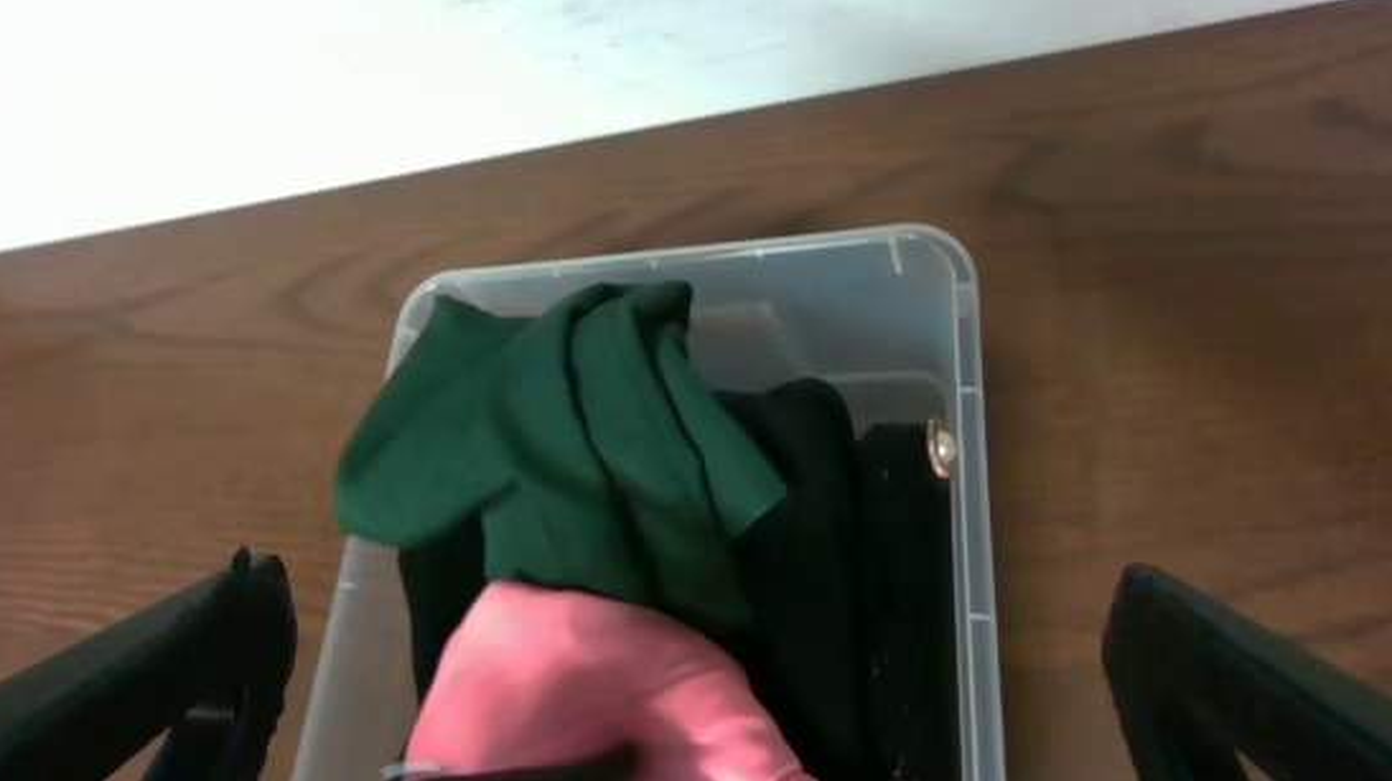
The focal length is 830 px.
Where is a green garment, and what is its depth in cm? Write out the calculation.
Position in the image: (548, 426)
Opposite edges: (537, 580), (607, 285)
Apparent span = √((607 - 537)² + (580 - 285)²) = 303 px
Actual span ≈ 12.7 cm
Distance = focal length · actual span / apparent span = 830 · 12.7 / 303 = 34.8 cm
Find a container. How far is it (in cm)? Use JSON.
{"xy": [843, 306], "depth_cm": 40.6}
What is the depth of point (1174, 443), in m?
0.396
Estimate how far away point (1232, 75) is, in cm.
46.0
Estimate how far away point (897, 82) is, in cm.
53.4
